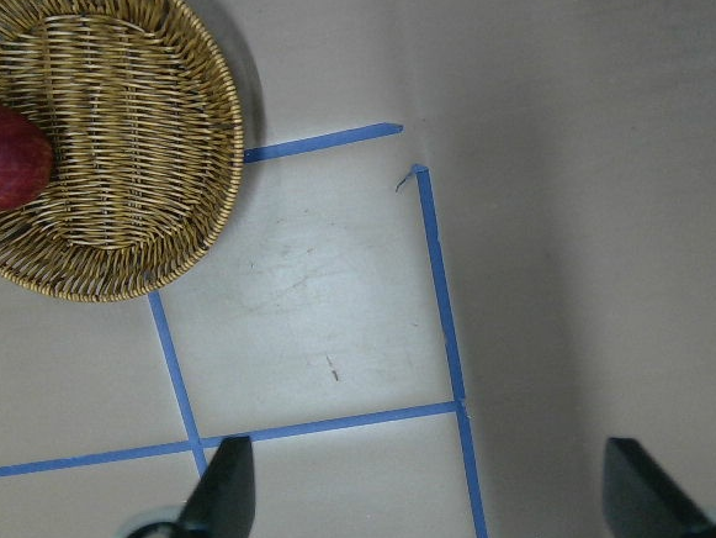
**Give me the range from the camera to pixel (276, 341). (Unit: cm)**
48.2 centimetres.

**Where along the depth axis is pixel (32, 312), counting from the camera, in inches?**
I'd say 19.3 inches.

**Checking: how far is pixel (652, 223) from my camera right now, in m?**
I'd say 0.438 metres.

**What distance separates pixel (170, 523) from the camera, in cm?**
Depth: 11.0 centimetres.

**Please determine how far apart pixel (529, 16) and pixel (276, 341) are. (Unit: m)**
About 0.315 metres, straight-line.

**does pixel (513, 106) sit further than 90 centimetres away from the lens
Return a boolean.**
False

